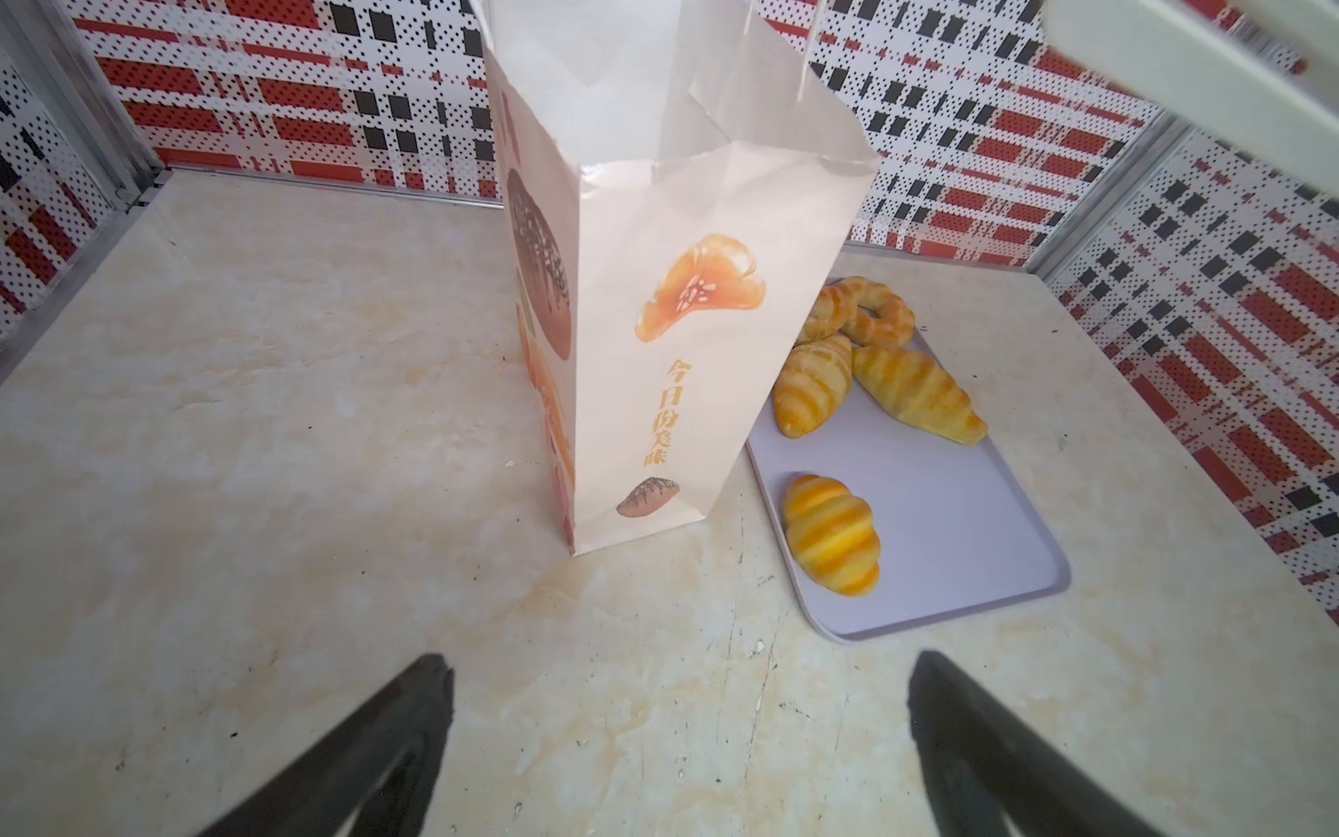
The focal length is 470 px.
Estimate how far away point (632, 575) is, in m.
0.335
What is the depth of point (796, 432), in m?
0.423
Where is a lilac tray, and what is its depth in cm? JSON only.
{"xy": [973, 553], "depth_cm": 40.9}
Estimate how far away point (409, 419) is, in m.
0.364
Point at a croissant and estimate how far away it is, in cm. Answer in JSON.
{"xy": [904, 379], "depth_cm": 46.3}
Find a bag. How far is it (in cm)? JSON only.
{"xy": [690, 167], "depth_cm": 14.0}
